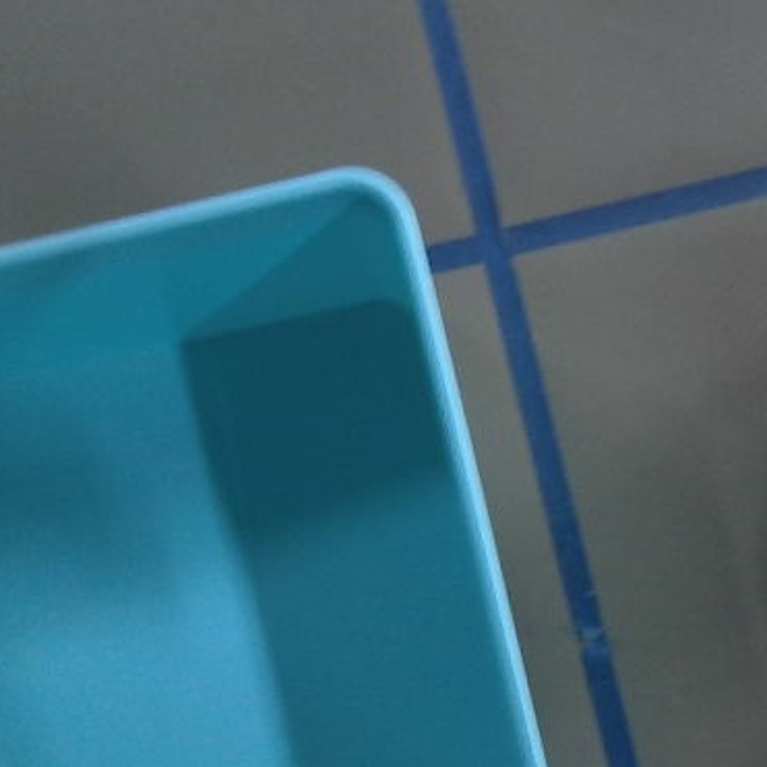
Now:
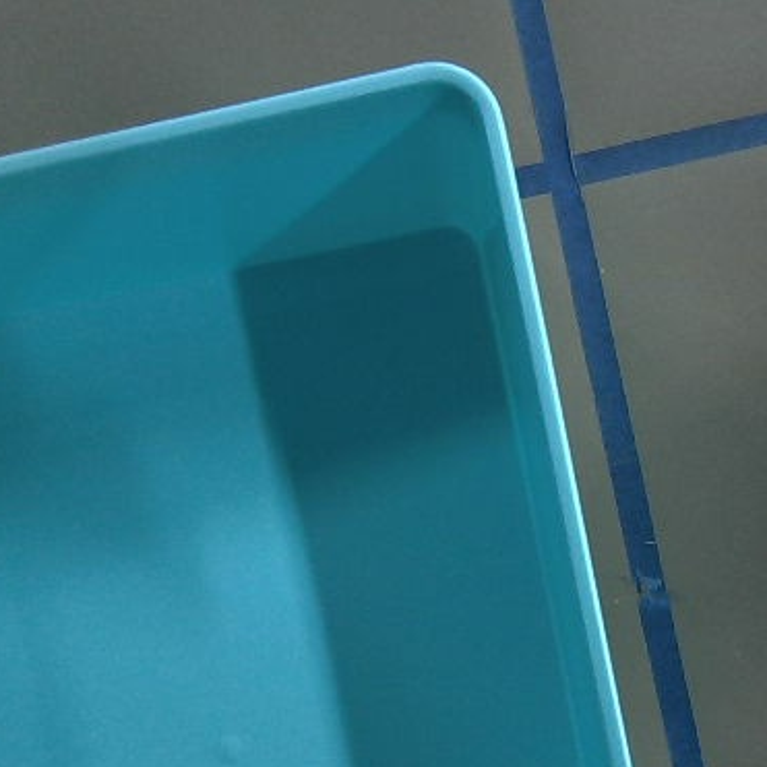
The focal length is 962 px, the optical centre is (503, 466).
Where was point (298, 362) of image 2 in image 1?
[248, 432]
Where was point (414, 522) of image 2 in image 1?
[362, 582]
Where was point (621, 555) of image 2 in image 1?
[562, 608]
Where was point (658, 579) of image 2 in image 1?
[598, 629]
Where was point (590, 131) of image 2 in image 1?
[518, 205]
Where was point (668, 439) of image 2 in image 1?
[604, 496]
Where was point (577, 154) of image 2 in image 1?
[507, 226]
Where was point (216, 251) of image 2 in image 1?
[164, 330]
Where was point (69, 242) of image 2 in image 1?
[20, 331]
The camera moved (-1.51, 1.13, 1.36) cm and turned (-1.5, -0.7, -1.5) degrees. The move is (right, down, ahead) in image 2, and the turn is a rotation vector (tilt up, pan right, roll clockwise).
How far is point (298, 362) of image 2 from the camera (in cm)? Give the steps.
In image 1: (248, 432)
Lens distortion: small
Without the rotation = (248, 432) rotated by (1.5, 0.7, 1.5) degrees = (262, 400)
Shift in y = 400 - 362 = 38 px
Pixels from centre = 400 - 466 = -66 px
Depth = (focal length · move down - pixels from centre · move ahead) / shift = (962 · 1.13 - (-66) · 1.36) / 38 = (1087.06 - (-89.76)) / 38 = 1176.82 / 38 = 31.0 cm
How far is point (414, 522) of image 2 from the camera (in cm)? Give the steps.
In image 1: (362, 582)
Lens distortion: small
Without the rotation = (362, 582) rotated by (1.5, 0.7, 1.5) degrees = (372, 553)
Shift in x = 372 - 414 = -42 px
Pixels from centre = 372 - 503 = -131 px
Depth = (focal length · move right - pixels from centre · move ahead) / shift = (962 · (-1.51) - (-131) · 1.36) / (-42) = (-1452.62 - (-178.16)) / (-42) = -1274.46 / (-42) = 30.3 cm
